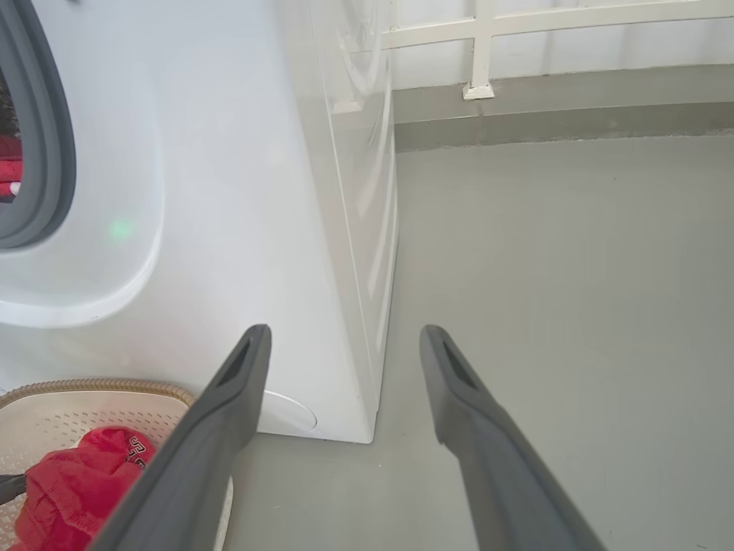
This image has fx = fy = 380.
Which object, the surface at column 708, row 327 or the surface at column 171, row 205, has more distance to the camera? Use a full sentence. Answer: Looking at the surface at column 708, row 327 and the surface at column 171, row 205, the one further back is the surface at column 708, row 327.
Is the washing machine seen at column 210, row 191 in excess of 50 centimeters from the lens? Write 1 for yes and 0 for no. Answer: 0
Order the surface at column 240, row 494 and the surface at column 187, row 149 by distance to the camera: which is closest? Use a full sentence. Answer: Between the surface at column 240, row 494 and the surface at column 187, row 149, the one more in the foreground is the surface at column 187, row 149.
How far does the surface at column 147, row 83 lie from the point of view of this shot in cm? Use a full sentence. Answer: Measured from the camera, the surface at column 147, row 83 is 15.7 centimeters away.
